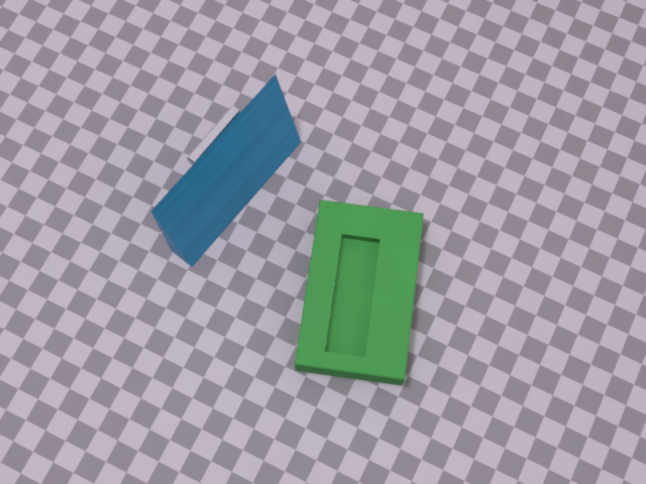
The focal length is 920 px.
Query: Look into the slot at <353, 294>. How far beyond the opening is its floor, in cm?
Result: 0.5
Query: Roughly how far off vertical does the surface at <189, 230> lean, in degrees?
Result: 13
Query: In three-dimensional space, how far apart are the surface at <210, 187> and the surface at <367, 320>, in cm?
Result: 8.6
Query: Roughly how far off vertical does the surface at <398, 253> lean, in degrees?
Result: 90
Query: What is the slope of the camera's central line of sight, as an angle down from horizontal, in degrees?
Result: 72
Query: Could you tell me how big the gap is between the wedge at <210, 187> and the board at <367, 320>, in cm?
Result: 2.8
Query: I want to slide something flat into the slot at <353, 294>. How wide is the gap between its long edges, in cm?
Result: 1.7
